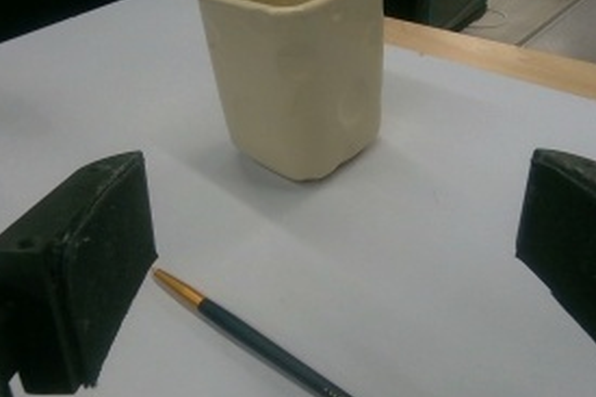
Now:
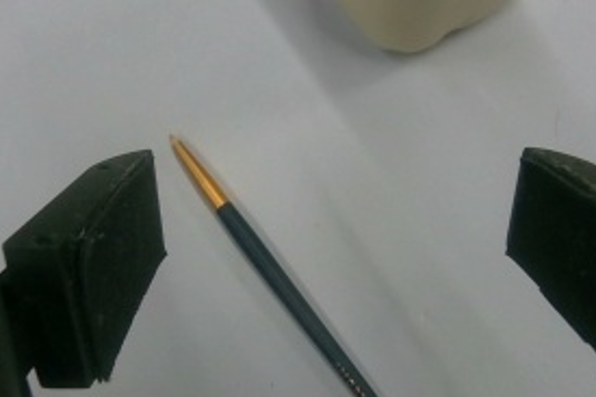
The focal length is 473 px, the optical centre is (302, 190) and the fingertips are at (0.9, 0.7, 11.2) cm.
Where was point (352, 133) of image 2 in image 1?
[292, 236]
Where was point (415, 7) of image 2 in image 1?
[310, 139]
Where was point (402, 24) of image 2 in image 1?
[307, 155]
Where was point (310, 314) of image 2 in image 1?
[291, 358]
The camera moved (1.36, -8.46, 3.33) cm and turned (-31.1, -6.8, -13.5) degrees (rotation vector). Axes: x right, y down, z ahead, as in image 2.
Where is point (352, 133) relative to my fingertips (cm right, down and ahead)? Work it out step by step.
Same point in image 1: (292, 236)
Lens distortion: small
Corrected for the turn = (292, 236) rotated by (31.1, 6.8, 13.5) degrees = (373, -31)
Shift in y = -31 - 133 = -164 px
Pixels from centre = -31 - 190 = -221 px
Depth = (focal length × move down - pixels from centre × move ahead) / shift = (473 × (-8.46) - (-221) × 3.33) / (-164) = (-4001.58 - (-735.93)) / (-164) = -3265.65 / (-164) = 19.9 cm
Right of the camera = (x - centre x) × depth / focal length = (352 - 302) × 19.9 / 473 = 2.1 cm
Down from the camera = (y - centre y) × depth / focal length = (133 - 190) × 19.9 / 473 = -2.4 cm
Offset = (right, down, depth) - fingertips = (2.1, -2.4, 19.9) - (0.9, 0.7, 11.2) = (1.2, -3.1, 8.7) cm
Would the fingertips close on that exact spot? no
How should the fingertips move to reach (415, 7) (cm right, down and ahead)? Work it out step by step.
Same point in image 1: (310, 139)
Lens distortion: small
Corrected for the turn = (310, 139) rotated by (31.1, 6.8, 13.5) degrees = (428, -157)
Shift in y = -157 - 7 = -164 px
Pixels from centre = -157 - 190 = -347 px
Depth = (focal length × move down - pixels from centre × move ahead) / shift = (473 × (-8.46) - (-347) × 3.33) / (-164) = (-4001.58 - (-1155.51)) / (-164) = -2846.07 / (-164) = 17.4 cm
Right of the camera = (x - centre x) × depth / focal length = (415 - 302) × 17.4 / 473 = 4.2 cm
Down from the camera = (y - centre y) × depth / focal length = (7 - 190) × 17.4 / 473 = -6.7 cm
Offset = (right, down, depth) - fingertips = (4.2, -6.7, 17.4) - (0.9, 0.7, 11.2) = (3.3, -7.4, 6.2) cm
Would the fingertips close on that exact spot? no
